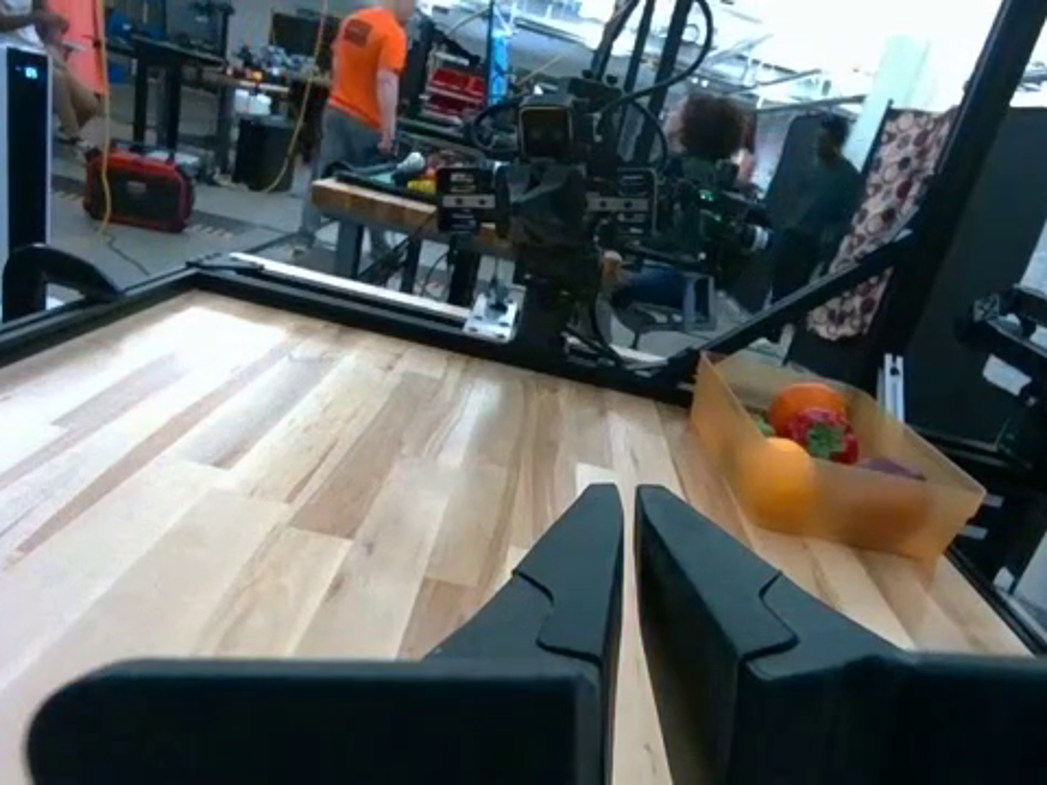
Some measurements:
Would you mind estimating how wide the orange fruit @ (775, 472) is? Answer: 2.6 inches
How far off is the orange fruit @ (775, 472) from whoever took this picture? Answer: 21.6 inches
